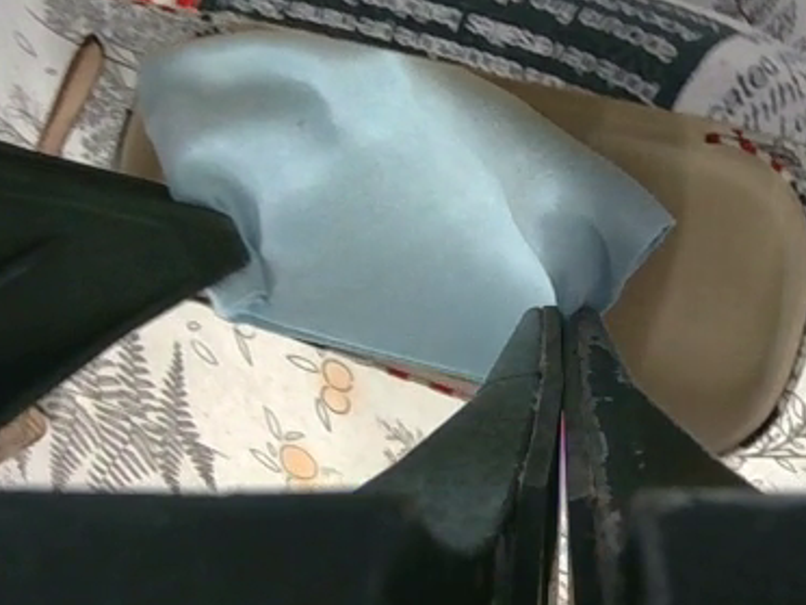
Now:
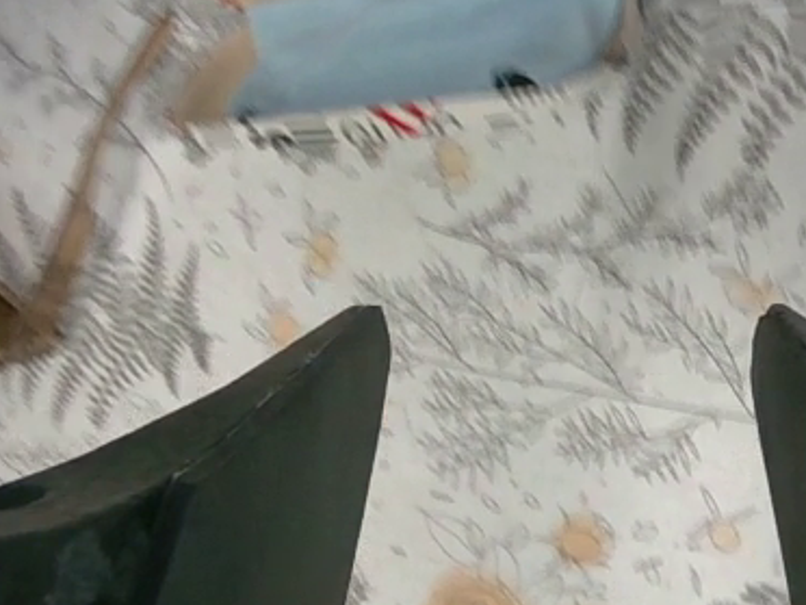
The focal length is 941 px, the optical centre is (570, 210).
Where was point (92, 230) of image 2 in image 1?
hidden
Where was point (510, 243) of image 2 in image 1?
hidden
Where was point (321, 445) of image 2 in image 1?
on the gripper
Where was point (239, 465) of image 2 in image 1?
on the gripper
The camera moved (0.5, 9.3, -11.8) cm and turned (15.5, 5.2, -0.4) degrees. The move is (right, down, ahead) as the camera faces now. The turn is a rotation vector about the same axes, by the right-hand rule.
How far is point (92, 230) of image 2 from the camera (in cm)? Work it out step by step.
In image 1: hidden, so can't triangulate
Depth ≈ 37.6 cm
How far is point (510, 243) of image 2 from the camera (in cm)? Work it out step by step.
In image 1: hidden, so can't triangulate
Depth ≈ 31.2 cm
